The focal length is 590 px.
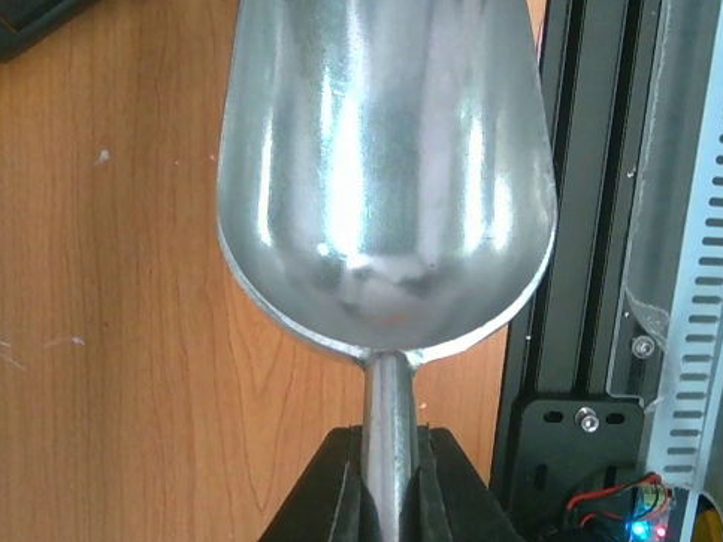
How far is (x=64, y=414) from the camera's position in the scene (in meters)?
0.30

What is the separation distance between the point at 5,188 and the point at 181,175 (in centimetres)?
8.1

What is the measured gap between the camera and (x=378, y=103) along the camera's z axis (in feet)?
0.37

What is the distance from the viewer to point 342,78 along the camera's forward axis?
112 mm

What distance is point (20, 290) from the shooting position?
285 mm

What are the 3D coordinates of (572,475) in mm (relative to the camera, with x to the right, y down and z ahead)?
(116, 112, 319)

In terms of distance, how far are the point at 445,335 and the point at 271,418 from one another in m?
0.22

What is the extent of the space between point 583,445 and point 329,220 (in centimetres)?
26.5

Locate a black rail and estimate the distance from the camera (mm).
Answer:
(602, 190), 296 mm

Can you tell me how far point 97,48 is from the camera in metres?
0.27

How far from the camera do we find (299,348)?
298mm

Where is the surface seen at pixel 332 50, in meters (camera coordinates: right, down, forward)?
(-0.006, -0.043, 0.113)

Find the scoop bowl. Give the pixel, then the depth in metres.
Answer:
(386, 145), 0.110 metres

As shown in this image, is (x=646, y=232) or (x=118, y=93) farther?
(x=646, y=232)

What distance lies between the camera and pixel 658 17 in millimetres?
279

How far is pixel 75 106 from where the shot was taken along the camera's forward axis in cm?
27.1

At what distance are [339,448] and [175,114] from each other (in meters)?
0.23

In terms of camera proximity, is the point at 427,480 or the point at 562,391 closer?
the point at 427,480

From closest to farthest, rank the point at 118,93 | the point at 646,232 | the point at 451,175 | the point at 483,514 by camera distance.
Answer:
the point at 483,514
the point at 451,175
the point at 118,93
the point at 646,232
